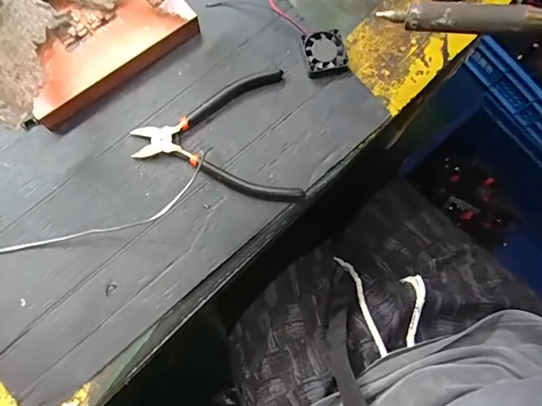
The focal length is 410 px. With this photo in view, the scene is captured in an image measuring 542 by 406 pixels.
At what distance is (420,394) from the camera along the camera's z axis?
0.365 m

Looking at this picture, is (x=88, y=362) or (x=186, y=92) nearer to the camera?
(x=88, y=362)

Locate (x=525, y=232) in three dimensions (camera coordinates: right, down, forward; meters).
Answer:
(0.703, 0.085, 1.139)

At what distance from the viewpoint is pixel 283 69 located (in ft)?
1.328

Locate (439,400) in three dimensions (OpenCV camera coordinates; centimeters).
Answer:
(15.0, 17.6, 35.5)

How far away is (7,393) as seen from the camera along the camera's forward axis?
1.059ft

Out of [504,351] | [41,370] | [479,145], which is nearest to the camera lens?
[41,370]

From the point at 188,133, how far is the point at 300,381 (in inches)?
10.69

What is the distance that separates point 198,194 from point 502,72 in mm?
831

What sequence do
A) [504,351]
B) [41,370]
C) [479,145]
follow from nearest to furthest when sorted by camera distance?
[41,370] < [504,351] < [479,145]

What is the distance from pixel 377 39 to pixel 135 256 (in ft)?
1.027

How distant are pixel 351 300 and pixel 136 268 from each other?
0.246 meters

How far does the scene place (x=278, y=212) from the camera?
373mm

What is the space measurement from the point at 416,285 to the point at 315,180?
0.178 metres

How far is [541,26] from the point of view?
298 millimetres

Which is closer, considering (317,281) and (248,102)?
(248,102)

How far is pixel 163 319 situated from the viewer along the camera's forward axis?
1.134 feet

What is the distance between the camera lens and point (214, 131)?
0.387 metres

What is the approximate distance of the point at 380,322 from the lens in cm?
44.8

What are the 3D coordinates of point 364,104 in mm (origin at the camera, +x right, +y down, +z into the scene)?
(90, -94, 403)

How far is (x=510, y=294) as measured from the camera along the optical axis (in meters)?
0.483

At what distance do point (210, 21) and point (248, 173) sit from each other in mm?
158

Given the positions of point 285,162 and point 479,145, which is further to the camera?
point 479,145
